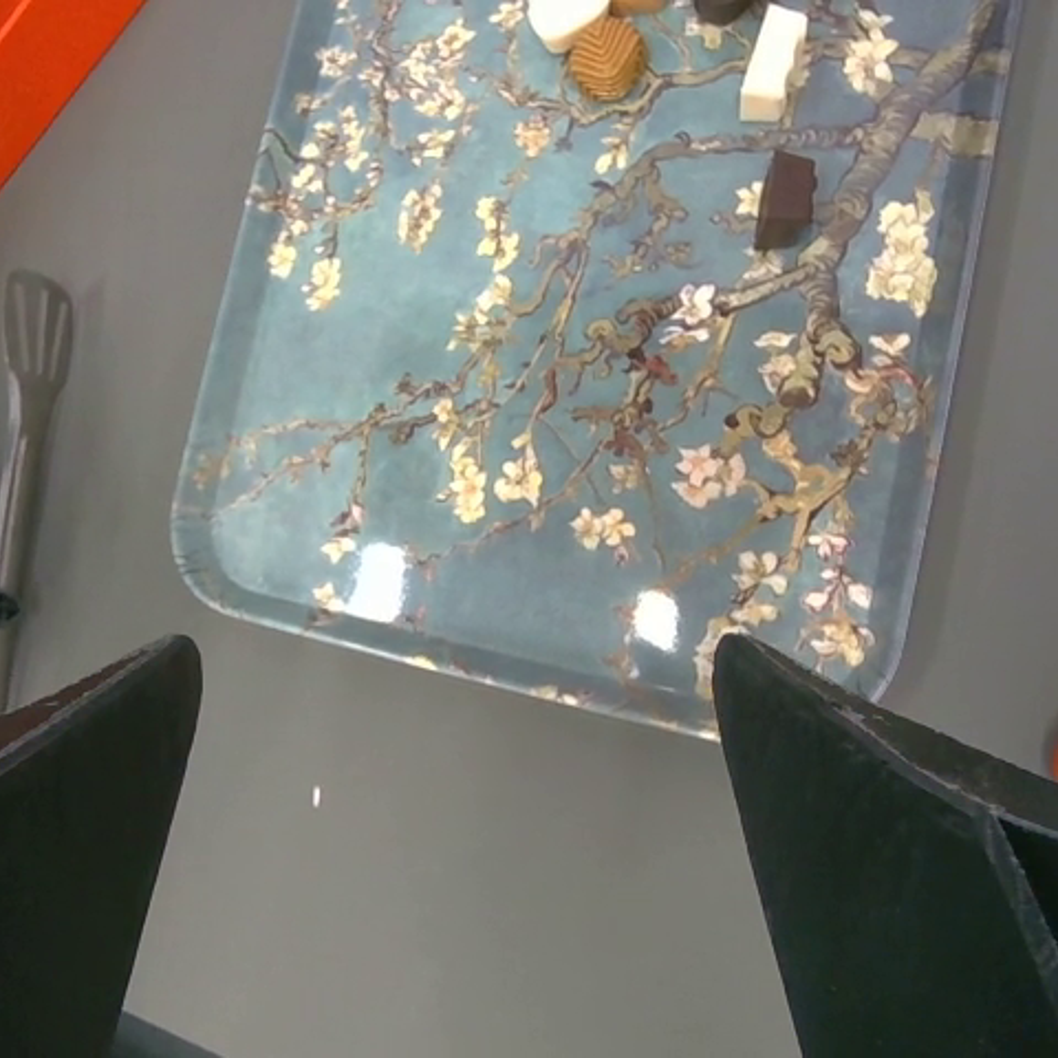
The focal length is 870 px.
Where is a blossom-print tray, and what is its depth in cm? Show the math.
Location: (536, 439)
Edges: (237, 249), (949, 384)
Size in pixels = sqrt((949 - 237)^2 + (384 - 249)^2) = 725 px
Real size: about 31.3 cm
Distance = focal length * real size / size in pixels = 870 * 31.3 / 725 = 37.6 cm
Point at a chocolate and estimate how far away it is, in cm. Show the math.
Location: (787, 197)
Edges: (780, 247), (795, 156)
Size in pixels = sqrt((795 - 780)^2 + (247 - 156)^2) = 92 px
Real size: about 3.3 cm
Distance = focal length * real size / size in pixels = 870 * 3.3 / 92 = 31.2 cm
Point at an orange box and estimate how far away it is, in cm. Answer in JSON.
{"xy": [27, 54], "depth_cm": 45.9}
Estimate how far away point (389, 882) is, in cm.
35.2
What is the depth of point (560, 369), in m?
0.351
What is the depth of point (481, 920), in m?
0.335
